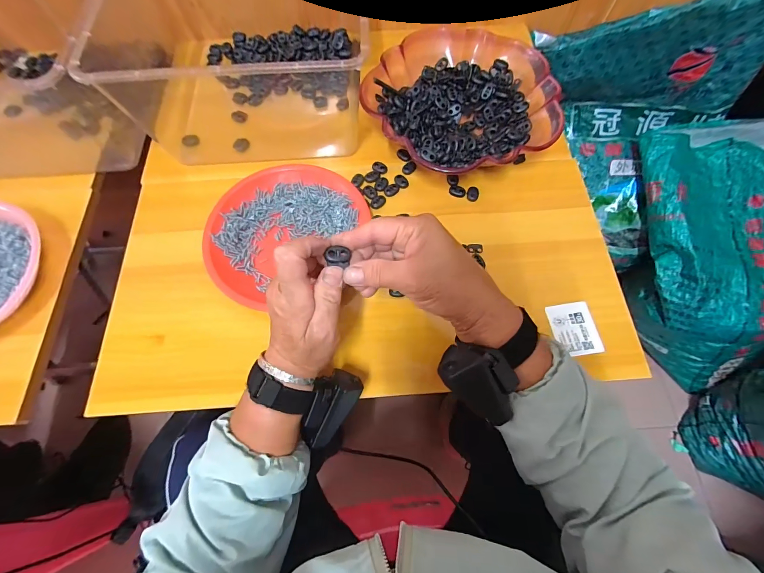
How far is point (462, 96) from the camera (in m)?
0.42
